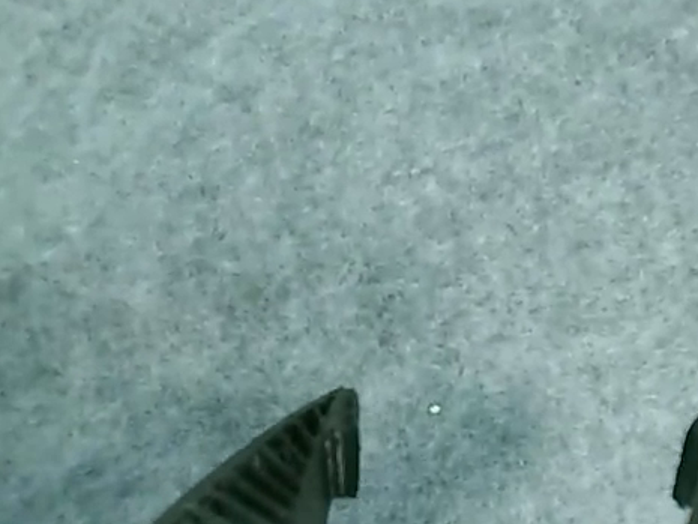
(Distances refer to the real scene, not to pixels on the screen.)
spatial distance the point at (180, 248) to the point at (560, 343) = 91 millimeters
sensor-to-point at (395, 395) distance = 153 millimeters
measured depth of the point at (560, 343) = 152 millimeters
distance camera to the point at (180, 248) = 163 millimeters
